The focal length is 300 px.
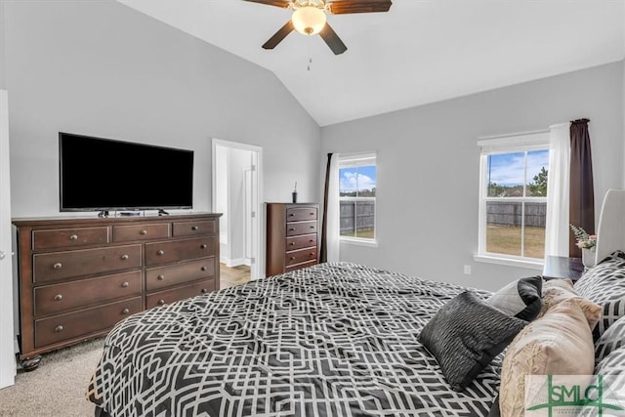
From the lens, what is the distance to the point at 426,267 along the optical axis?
4172 mm

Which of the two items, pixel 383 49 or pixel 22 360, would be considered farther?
pixel 383 49

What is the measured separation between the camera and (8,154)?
205cm

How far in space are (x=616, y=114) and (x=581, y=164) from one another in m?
0.54

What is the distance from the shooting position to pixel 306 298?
1.84 metres

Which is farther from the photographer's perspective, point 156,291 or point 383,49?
point 383,49

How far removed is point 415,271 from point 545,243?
5.10ft

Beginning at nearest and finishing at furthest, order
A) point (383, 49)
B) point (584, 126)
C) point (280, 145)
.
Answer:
point (584, 126), point (383, 49), point (280, 145)

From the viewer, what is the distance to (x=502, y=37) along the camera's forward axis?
2.99 m

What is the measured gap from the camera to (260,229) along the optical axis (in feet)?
14.9

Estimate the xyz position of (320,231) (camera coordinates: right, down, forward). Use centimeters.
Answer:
(15, 42, 534)

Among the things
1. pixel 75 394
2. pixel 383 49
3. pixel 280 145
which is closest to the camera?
pixel 75 394

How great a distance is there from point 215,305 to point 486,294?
1.63m

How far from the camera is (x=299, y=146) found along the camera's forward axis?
509 centimetres

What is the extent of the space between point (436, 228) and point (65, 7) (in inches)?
182

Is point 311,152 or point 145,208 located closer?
point 145,208

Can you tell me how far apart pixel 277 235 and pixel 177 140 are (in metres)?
1.87

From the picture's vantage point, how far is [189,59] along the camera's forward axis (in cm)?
361

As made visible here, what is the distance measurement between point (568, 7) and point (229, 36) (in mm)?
3396

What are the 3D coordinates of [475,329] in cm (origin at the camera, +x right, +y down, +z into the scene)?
(59, 44, 110)

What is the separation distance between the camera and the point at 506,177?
3.65 metres

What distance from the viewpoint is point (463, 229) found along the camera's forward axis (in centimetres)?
385

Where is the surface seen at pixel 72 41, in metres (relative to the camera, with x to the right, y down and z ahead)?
(-2.21, -1.54, 2.77)
